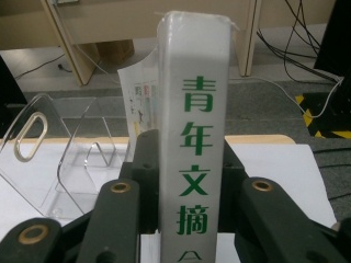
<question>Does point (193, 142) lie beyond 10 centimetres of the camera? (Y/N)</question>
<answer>N</answer>
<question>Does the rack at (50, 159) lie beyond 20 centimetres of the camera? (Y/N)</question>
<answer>Y</answer>
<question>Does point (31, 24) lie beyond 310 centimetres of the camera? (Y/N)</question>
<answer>N</answer>
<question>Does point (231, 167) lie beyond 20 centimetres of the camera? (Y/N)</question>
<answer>N</answer>
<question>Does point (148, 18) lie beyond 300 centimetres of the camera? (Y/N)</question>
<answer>N</answer>
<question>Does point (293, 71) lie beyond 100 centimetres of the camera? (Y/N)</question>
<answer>Y</answer>
